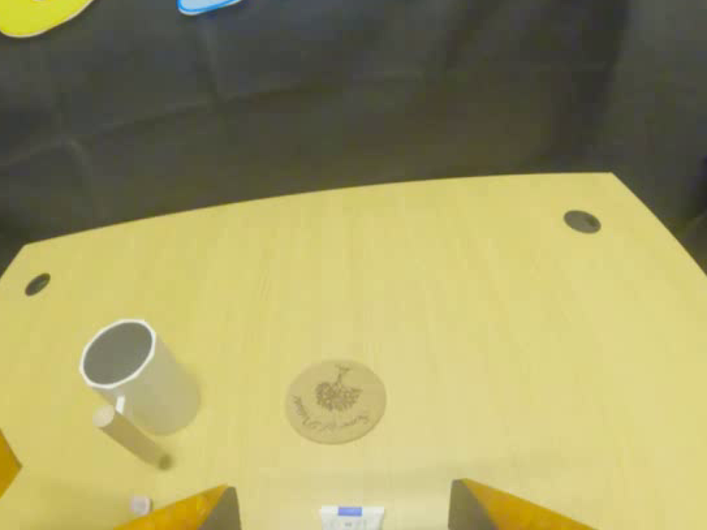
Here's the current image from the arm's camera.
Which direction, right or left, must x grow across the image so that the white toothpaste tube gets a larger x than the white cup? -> Right
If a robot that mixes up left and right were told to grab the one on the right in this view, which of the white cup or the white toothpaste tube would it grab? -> The white cup
